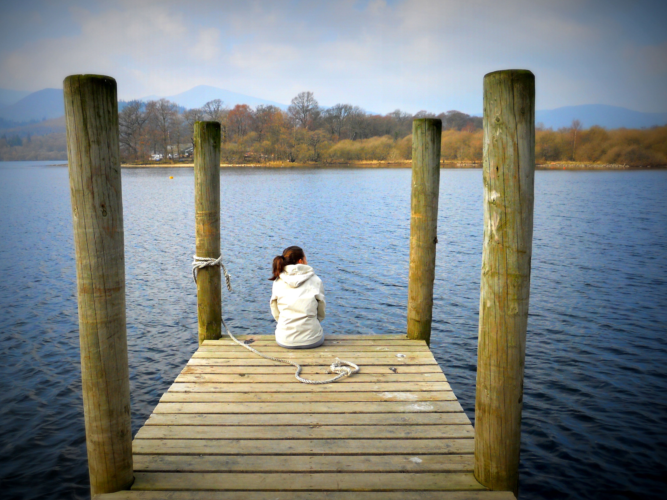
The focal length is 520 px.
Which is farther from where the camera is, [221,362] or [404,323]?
[404,323]

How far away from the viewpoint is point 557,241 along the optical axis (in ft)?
76.0

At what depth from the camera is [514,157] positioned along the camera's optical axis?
3.34 meters

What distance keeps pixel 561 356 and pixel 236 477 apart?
8.13 metres

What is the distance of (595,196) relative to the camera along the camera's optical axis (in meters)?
43.7

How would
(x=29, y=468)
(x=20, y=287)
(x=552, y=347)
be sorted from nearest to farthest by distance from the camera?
(x=29, y=468), (x=552, y=347), (x=20, y=287)

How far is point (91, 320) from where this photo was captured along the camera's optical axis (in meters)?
3.38

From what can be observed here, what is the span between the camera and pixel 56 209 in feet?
117

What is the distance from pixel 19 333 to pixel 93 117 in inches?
386

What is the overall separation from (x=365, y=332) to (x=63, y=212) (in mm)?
29642

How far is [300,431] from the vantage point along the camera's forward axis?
14.8 feet

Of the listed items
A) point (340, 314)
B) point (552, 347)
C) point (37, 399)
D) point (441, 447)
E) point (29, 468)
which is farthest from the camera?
point (340, 314)

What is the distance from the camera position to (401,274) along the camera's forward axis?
17.0 metres

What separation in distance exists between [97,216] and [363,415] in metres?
3.01

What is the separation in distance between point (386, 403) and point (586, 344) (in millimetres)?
7247

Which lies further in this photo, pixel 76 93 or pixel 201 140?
pixel 201 140

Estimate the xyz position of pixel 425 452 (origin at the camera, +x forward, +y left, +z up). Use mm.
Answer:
(4215, -749, -1656)

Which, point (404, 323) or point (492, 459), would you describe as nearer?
point (492, 459)

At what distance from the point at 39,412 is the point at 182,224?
20690mm

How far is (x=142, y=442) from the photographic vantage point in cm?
430

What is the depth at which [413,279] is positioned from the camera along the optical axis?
23.3ft

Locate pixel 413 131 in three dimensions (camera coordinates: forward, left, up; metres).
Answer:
(6.65, -1.02, 1.52)

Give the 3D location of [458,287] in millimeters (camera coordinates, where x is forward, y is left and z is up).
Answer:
(15081, -3609, -1090)
